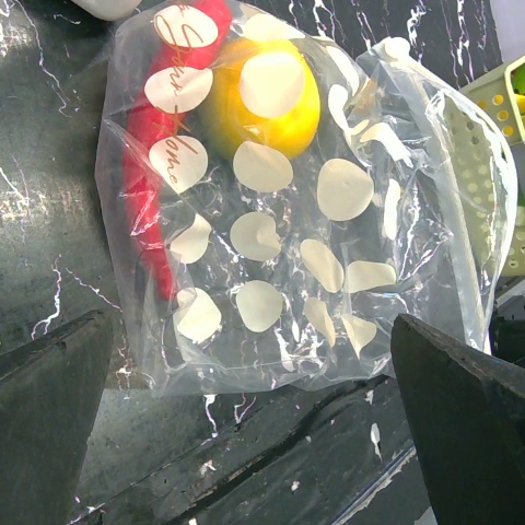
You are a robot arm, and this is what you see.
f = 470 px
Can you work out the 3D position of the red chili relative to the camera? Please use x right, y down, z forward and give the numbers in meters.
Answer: [-0.044, -0.061, 0.204]
